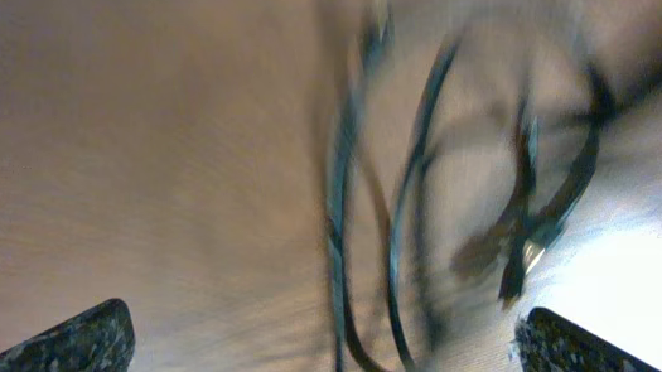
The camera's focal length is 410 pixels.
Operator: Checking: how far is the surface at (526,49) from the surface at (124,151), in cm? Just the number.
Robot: 25.6
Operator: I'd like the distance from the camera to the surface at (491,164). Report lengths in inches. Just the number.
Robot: 9.9
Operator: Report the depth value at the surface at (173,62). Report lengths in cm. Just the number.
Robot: 25.0
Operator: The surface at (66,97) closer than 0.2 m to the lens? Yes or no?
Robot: No
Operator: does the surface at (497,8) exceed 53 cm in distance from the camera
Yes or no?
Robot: No
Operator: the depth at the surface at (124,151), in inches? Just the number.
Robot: 9.8
